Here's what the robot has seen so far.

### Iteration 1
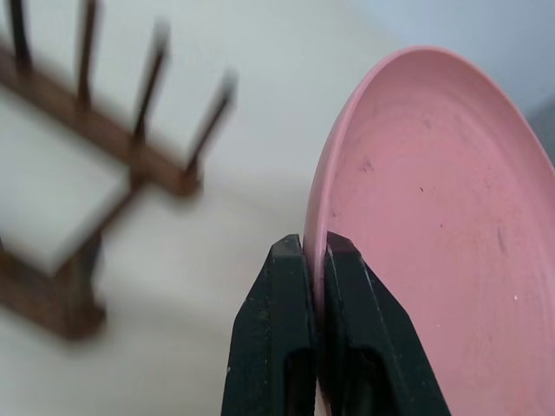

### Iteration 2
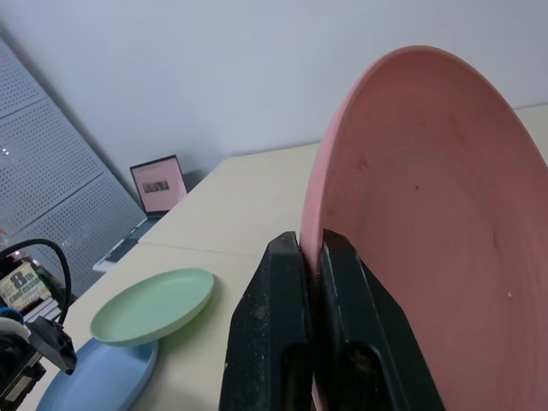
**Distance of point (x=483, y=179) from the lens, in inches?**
It's about 7.0 inches away.

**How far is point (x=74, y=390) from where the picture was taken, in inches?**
About 18.0 inches from the camera.

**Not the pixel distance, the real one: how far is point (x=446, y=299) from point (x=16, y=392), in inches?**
Roughly 11.6 inches in a straight line.

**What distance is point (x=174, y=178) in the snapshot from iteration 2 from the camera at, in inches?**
Close to 43.3 inches.

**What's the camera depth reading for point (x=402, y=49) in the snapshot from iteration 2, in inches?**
The camera is 5.1 inches from point (x=402, y=49) in the snapshot from iteration 2.

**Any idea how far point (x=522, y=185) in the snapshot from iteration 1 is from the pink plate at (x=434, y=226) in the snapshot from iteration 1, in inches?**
About 3.1 inches.

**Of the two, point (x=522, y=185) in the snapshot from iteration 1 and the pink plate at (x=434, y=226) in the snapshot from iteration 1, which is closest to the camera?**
The pink plate at (x=434, y=226) in the snapshot from iteration 1 is the nearer one.

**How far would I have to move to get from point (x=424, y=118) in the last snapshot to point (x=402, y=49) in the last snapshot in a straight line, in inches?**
My estimate is 1.6 inches.

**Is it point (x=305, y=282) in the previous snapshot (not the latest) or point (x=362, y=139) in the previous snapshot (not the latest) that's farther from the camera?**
Point (x=362, y=139) in the previous snapshot (not the latest) is further.

